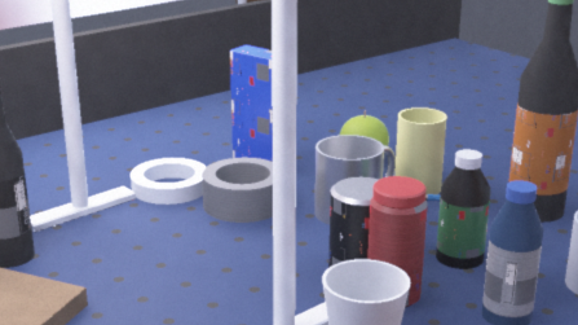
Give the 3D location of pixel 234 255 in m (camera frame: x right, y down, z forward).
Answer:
(-0.068, 0.116, 1.169)

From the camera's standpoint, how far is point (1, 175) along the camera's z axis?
3.582 ft

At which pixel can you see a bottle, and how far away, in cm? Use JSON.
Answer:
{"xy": [463, 214], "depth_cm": 111.2}

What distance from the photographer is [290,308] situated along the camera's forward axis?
96.8 cm

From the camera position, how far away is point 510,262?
3.243 ft

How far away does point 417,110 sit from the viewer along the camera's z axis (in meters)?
1.35

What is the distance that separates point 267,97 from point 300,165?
0.13m

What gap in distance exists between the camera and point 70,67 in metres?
1.20

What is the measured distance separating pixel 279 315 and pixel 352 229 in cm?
15.4

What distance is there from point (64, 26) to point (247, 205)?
32.9 cm

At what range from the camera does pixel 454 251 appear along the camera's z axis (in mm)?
1134

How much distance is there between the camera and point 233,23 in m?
1.74

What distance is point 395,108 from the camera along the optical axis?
1.68m

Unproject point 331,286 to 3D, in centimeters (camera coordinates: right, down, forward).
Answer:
(4.3, 12.6, 95.5)
